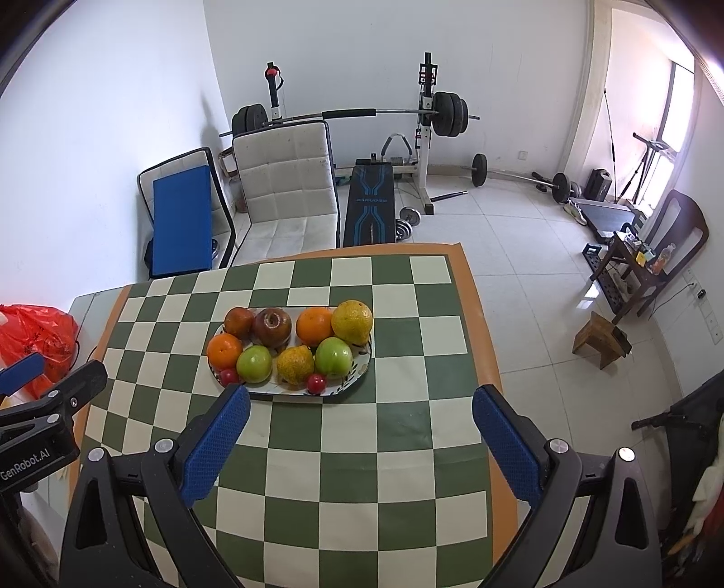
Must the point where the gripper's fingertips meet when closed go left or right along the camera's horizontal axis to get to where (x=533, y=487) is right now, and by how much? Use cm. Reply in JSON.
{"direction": "right", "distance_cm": 4.7}

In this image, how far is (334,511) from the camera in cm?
30.2

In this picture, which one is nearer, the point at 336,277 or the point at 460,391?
the point at 460,391

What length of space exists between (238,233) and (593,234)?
8.662 feet

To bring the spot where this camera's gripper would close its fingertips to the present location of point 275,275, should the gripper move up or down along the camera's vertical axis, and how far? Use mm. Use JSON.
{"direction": "up", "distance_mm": 101}

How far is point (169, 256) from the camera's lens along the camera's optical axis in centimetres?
93.9

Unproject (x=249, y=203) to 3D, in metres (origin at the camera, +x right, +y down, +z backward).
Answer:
(-0.478, -0.449, -1.082)

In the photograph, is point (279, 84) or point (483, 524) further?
point (279, 84)

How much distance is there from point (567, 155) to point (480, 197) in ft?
3.71

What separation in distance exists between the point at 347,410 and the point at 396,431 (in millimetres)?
78

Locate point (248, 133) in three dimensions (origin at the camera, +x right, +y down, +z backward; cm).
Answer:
(-43.4, -68.0, -87.5)

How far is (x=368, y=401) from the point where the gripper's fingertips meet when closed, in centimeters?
28.7

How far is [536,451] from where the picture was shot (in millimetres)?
60

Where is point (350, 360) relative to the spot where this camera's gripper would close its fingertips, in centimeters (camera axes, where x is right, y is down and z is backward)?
(-1.4, 4.0, -26.2)

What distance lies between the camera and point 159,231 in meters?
0.92

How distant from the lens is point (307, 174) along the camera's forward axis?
101.3 centimetres

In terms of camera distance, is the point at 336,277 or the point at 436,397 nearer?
the point at 436,397

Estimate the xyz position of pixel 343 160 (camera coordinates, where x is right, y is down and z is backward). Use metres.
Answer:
(-0.128, -1.173, -2.013)

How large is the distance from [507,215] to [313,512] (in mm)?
2146

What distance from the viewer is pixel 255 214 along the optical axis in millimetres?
1122

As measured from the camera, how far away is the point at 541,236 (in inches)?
65.93

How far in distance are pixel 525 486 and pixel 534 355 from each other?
4.531ft

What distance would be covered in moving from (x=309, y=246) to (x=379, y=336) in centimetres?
68.2

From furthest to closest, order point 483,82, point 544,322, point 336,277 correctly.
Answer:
point 483,82 → point 544,322 → point 336,277

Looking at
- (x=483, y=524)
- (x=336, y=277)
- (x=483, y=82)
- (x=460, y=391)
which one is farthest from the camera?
(x=483, y=82)

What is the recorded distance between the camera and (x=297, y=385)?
403 millimetres

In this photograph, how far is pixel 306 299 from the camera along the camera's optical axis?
0.51 m
